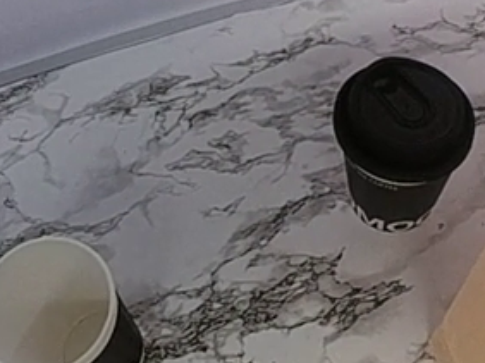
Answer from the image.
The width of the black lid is 87 millimetres.
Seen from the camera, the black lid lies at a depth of 337 millimetres.
